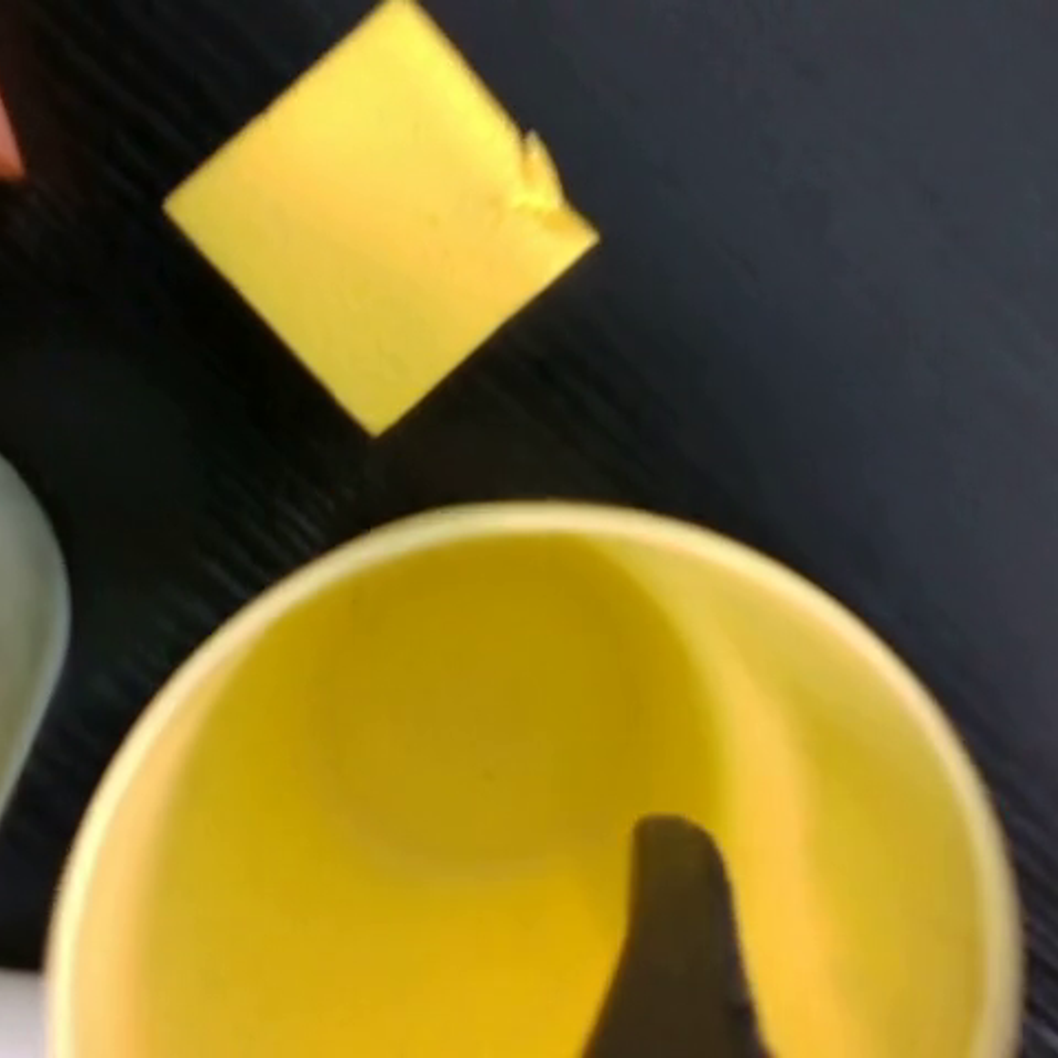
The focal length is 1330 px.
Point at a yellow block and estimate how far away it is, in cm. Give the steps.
Location: (384, 214)
Edges: (281, 97), (492, 331)
Span in pixels = sqrt((492 - 281)**2 + (331 - 97)**2) = 315 px
Physical span ~ 4.2 cm
Depth = focal length * physical span / span in pixels = 1330 * 4.2 / 315 = 17.7 cm
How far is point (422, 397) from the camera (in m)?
0.19
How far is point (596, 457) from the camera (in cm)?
19.6
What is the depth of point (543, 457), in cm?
19.6
